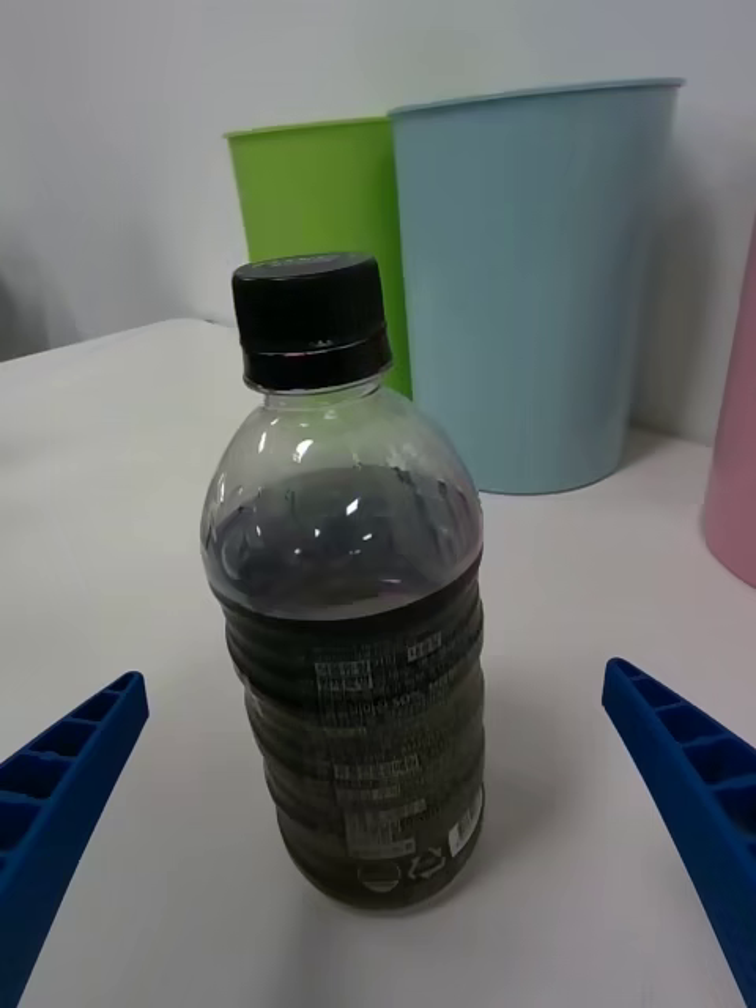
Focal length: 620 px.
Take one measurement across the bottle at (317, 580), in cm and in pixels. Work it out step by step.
Real span ≈ 6.0 cm
Edges: (210, 581), (476, 579)
Span in pixels = sqrt((476 - 210)^2 + (581 - 579)^2) = 266 px
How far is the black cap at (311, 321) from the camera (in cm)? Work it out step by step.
Real span ≈ 2.9 cm
Edges: (240, 332), (383, 312)
Span in pixels = sqrt((383 - 240)^2 + (332 - 312)^2) = 144 px
Depth = focal length * real span / span in pixels = 620 * 2.9 / 144 = 12.5 cm
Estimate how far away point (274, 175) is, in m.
0.44
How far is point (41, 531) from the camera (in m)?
0.41
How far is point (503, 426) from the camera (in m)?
0.39
